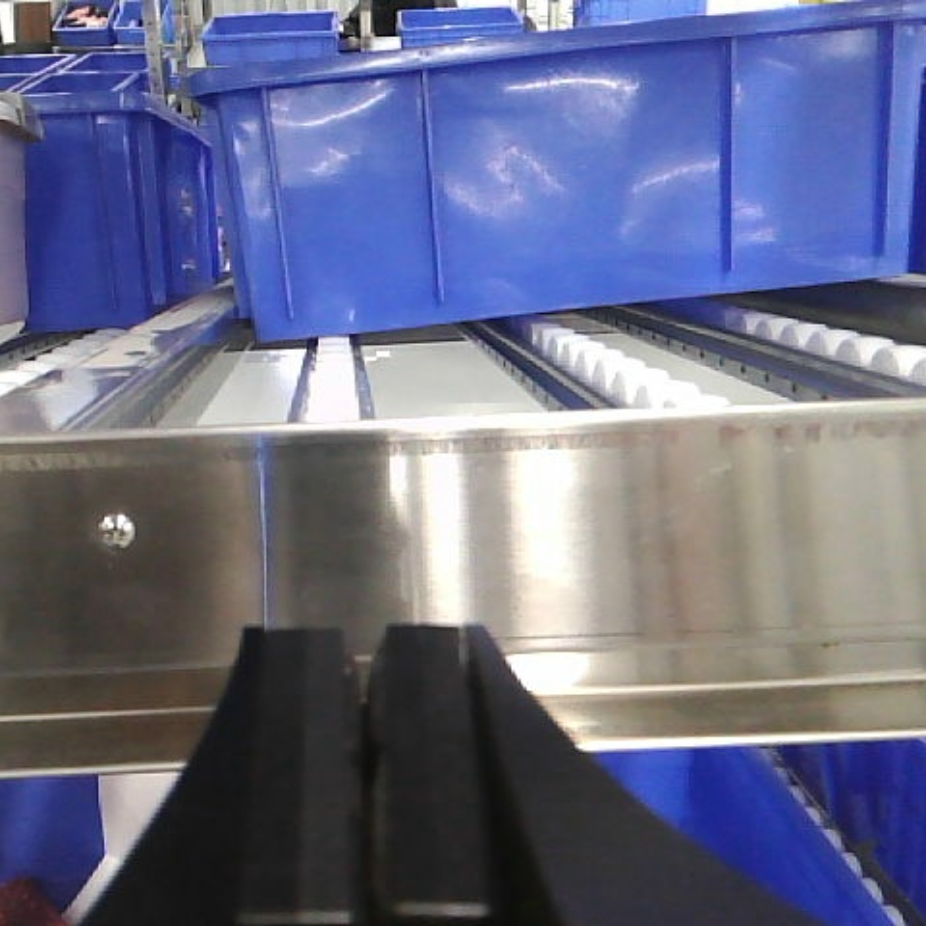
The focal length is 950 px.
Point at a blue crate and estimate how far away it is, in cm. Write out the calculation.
Pixel: (568, 163)
Edge pixels: (226, 206), (918, 133)
Apparent size = sqrt((918 - 226)^2 + (206 - 133)^2) = 696 px
True size: about 42.8 cm
Distance from the camera = focal length * true size / apparent size = 950 * 42.8 / 696 = 58.4 cm
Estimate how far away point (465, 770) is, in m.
0.085
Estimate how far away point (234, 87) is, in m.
0.575
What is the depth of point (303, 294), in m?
0.625
